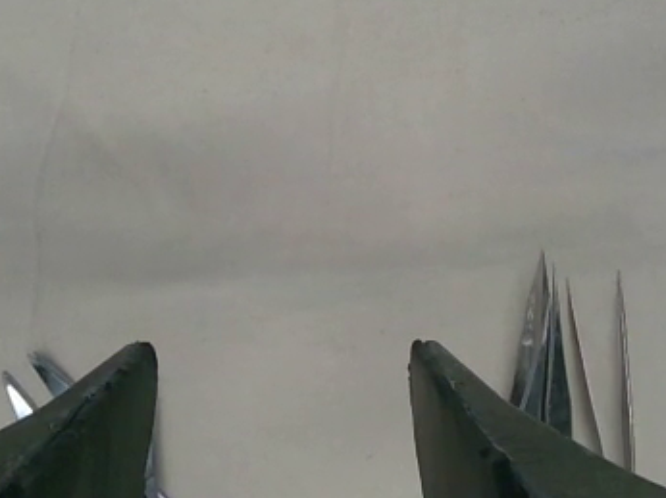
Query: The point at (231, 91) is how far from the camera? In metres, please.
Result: 0.243 m
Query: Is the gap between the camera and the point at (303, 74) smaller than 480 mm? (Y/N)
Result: Y
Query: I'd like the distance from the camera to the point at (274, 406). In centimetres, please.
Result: 27.0 cm
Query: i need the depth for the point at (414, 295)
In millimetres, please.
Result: 261 mm
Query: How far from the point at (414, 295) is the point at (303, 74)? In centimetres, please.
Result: 8.4 cm
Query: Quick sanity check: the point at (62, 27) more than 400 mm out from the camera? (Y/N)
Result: N
